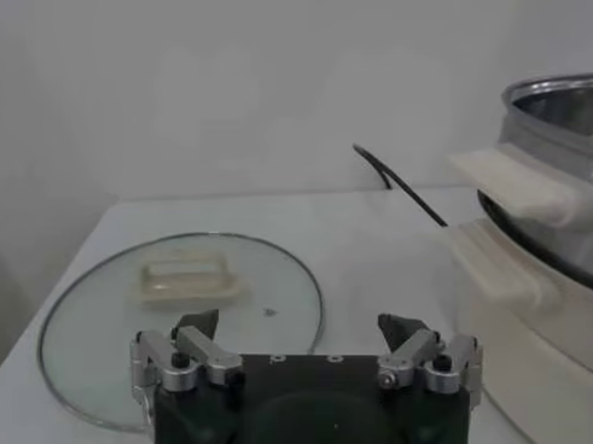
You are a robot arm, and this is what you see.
Prompt: Check whether the distance from the camera to the spot at (x=24, y=211) exceeds 400 mm. (yes/no)
Response: Yes

Prompt: Depth to the spot at (x=592, y=95), please.
Response: 345 mm from the camera.

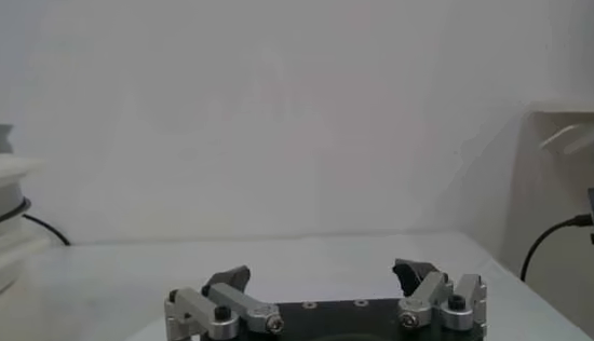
Prompt: Check whether the distance from the camera to the spot at (x=157, y=53) exceeds 310 mm. (yes/no)
Response: Yes

Prompt: Depth to the spot at (x=181, y=262), please.
Response: 557 mm from the camera.

